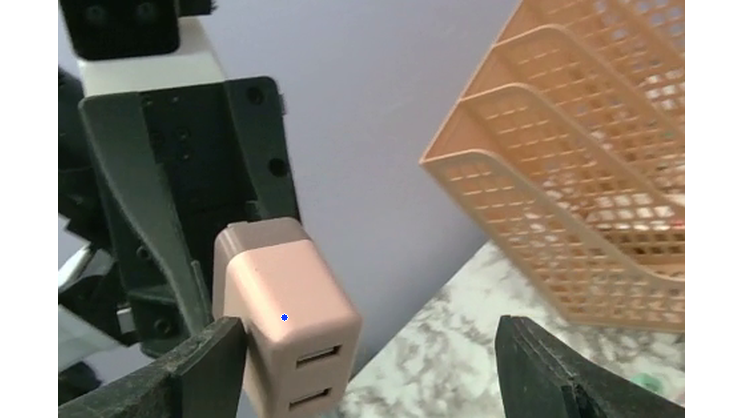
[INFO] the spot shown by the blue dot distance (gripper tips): 2.3 cm
